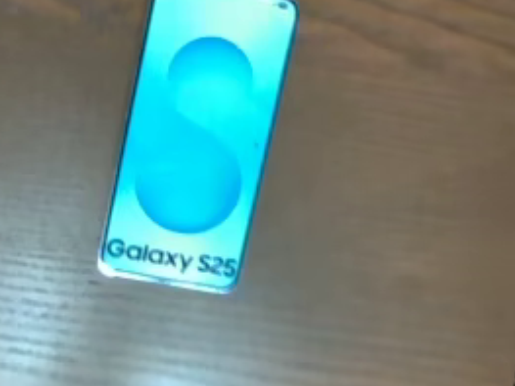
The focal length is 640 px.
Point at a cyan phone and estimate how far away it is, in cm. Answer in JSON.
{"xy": [220, 24], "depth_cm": 29.5}
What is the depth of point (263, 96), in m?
0.30
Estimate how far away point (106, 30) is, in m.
0.30
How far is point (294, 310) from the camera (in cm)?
33.3
